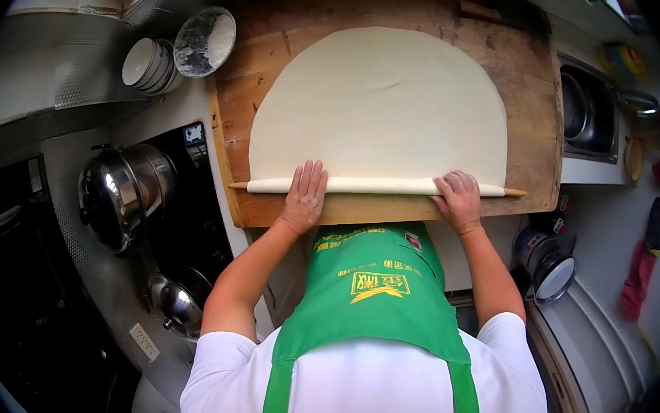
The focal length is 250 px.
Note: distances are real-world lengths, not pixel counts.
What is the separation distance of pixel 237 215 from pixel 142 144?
487mm

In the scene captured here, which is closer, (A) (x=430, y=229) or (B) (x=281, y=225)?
(B) (x=281, y=225)

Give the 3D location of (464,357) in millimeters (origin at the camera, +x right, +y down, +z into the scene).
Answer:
(154, 170, 207)

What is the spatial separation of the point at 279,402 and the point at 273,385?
26mm

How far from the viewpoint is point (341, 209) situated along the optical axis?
23.25 inches

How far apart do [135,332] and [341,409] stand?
3.404 ft

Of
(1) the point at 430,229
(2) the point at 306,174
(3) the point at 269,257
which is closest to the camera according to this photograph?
(3) the point at 269,257

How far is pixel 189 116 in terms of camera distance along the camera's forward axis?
24.87 inches

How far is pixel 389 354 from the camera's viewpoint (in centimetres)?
20.8

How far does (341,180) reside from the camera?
1.817 feet

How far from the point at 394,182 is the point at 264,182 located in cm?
30.6

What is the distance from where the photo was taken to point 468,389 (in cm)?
16.3

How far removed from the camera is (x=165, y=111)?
626 millimetres

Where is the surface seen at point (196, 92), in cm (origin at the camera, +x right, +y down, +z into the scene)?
(-39.9, -34.6, 59.7)

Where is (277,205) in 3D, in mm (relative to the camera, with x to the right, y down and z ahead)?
(-135, -2, 617)

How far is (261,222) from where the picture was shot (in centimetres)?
66.0

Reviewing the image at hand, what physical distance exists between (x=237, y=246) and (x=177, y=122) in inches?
17.98

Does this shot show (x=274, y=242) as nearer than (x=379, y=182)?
Yes

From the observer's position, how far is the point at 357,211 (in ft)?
1.932

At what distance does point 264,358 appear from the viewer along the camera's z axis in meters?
0.246

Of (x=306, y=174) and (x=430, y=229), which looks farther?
(x=430, y=229)

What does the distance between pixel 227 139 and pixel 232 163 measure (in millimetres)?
65

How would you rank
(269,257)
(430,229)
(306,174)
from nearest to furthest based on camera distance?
(269,257) → (306,174) → (430,229)
